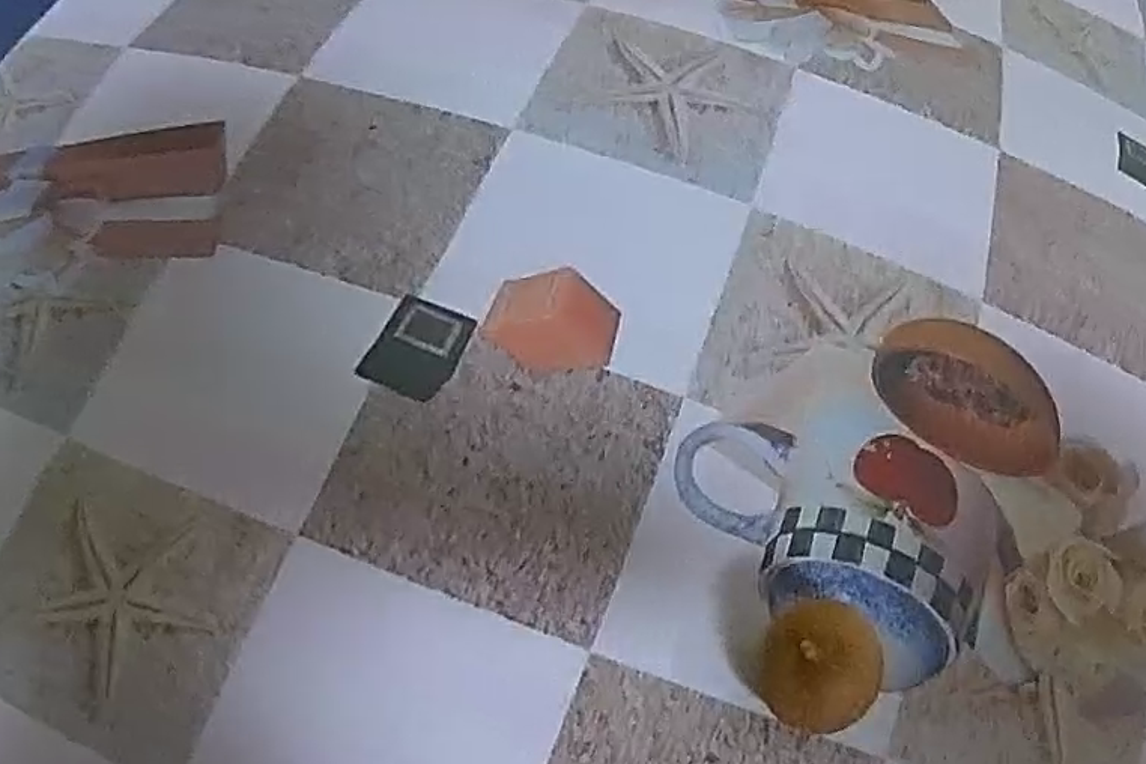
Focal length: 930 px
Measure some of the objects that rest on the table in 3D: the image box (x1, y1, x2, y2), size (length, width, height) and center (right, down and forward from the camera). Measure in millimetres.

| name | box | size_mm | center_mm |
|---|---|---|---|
| brown kiwi fruit | [756, 599, 883, 734] | [25, 22, 20] | [47, 55, 169] |

